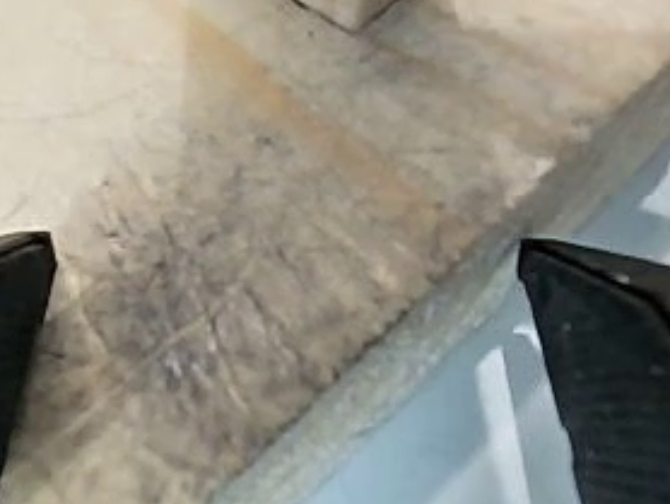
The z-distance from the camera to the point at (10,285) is 8.2 cm.
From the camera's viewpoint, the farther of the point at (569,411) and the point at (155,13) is the point at (155,13).
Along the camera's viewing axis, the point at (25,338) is 8.6 cm out.
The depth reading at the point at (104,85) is 11.0 cm.
